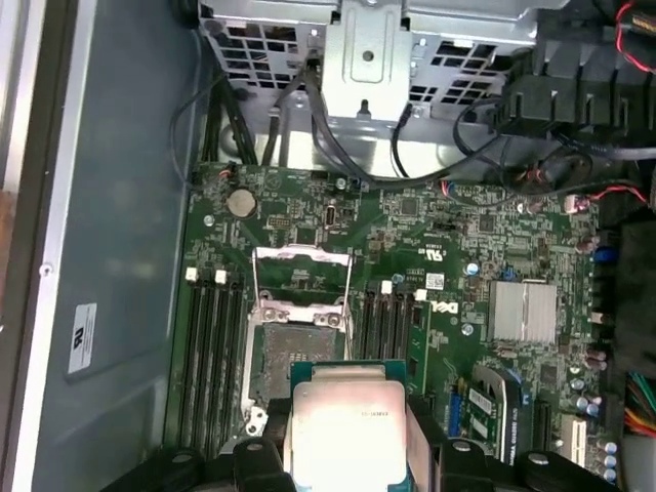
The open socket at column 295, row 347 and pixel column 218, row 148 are 166 millimetres apart.
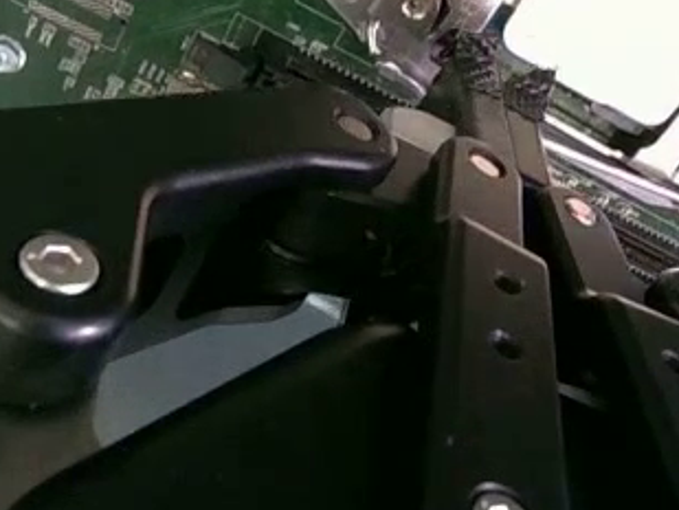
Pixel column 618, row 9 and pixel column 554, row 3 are 12 millimetres apart.
